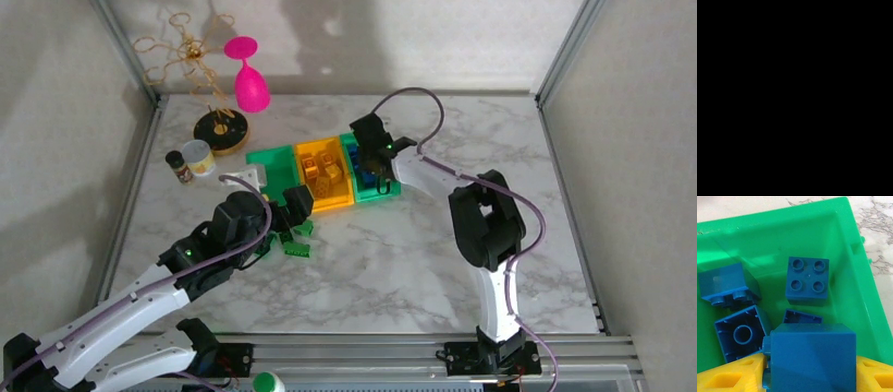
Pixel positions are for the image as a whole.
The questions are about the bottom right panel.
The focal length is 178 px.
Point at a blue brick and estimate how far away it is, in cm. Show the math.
Location: (812, 360)
Edges: (770, 363), (855, 363)
Apparent span = 855 - 770 = 85 px
Actual span: about 3.7 cm
Distance = focal length * actual span / apparent span = 178 * 3.7 / 85 = 7.7 cm
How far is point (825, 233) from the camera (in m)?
0.120
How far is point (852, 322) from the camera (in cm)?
11.7
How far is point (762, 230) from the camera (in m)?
0.106
